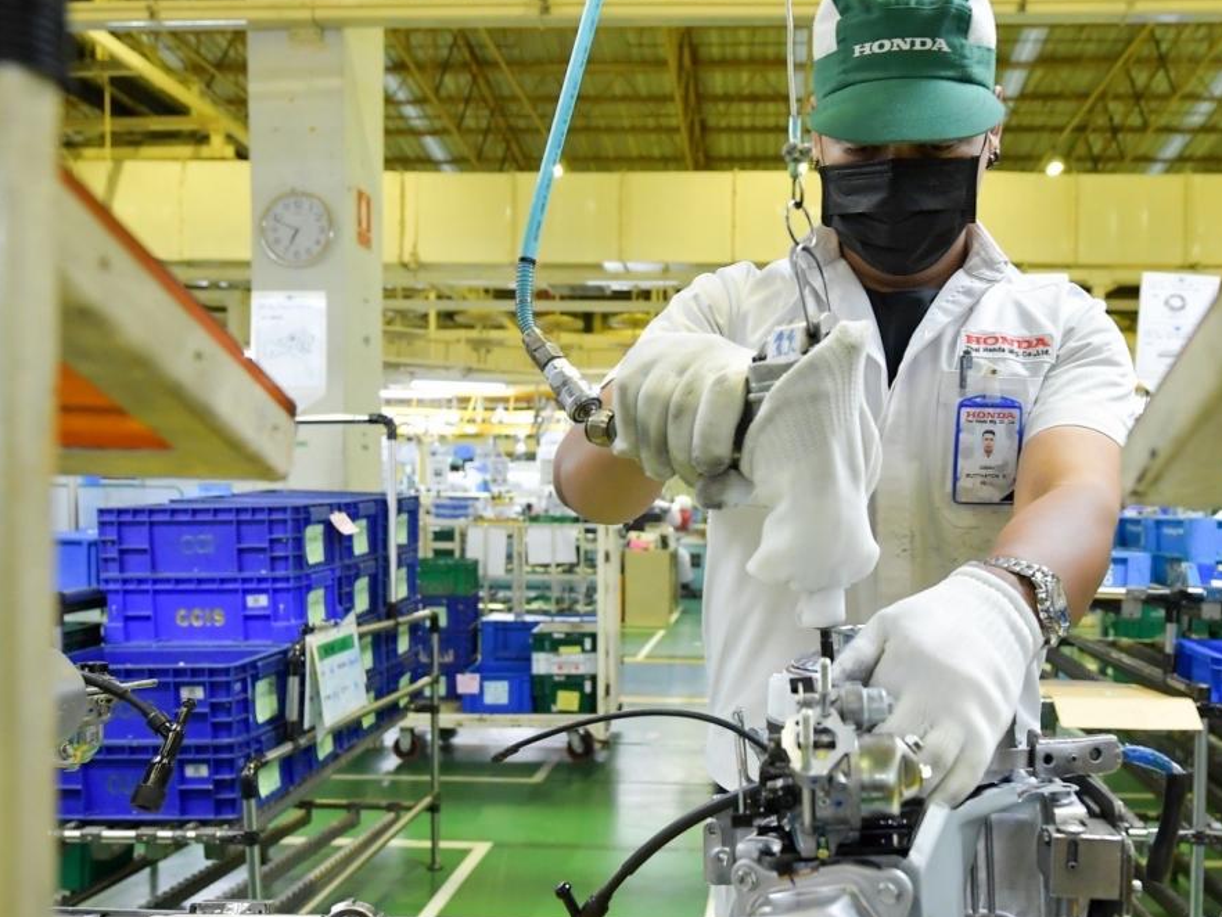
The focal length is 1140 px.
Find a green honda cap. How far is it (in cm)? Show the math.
Pixel: (905, 56)
Edges: (813, 100), (991, 17)
Span in the image = √((991 − 813)² + (100 − 17)²) = 196 px
Physical span ≈ 16.8 cm
Depth = focal length × physical span / span in the image = 1140 × 16.8 / 196 = 97.7 cm
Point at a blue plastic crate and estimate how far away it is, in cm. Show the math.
Pixel: (219, 538)
Edges: (99, 542), (360, 540)
Span in the image = √((360 − 99)² + (542 − 540)²) = 261 px
Physical span ≈ 51.0 cm
Depth = focal length × physical span / span in the image = 1140 × 51.0 / 261 = 222.8 cm
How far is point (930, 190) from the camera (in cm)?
101.6
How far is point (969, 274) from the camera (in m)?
1.131
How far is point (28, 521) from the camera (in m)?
0.450
